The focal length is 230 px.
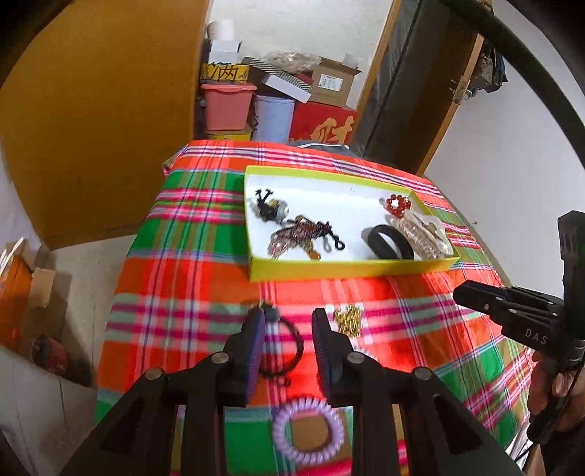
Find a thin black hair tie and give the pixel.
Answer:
(289, 352)

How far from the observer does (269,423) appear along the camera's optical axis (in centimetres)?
12.4

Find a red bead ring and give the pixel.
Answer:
(397, 205)

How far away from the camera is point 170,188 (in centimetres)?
25.7

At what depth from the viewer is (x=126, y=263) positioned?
17.5 cm

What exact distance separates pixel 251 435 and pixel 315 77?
1206mm

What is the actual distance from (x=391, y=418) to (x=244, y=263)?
7.05 inches

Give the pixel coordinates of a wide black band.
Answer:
(389, 244)

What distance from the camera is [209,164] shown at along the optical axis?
30.8cm

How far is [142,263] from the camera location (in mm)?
179

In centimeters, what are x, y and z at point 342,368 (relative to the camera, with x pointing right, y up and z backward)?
(2.0, -4.2, -7.5)

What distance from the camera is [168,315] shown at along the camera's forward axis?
0.16 m

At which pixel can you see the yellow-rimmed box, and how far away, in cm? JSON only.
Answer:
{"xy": [351, 269], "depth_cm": 20.7}

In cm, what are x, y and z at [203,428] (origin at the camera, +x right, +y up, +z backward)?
(-2.4, -4.7, -4.5)

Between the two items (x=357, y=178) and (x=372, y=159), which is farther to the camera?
(x=372, y=159)

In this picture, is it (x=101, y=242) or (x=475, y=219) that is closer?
(x=101, y=242)

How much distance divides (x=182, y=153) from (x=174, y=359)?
334 mm

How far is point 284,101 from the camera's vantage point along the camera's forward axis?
2.651 ft

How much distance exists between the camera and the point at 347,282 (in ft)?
0.71

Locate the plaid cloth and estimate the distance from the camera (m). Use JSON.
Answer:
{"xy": [176, 293], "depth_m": 0.171}

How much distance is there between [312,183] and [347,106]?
109.4 cm

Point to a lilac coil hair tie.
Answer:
(309, 432)

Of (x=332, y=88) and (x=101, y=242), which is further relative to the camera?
(x=332, y=88)
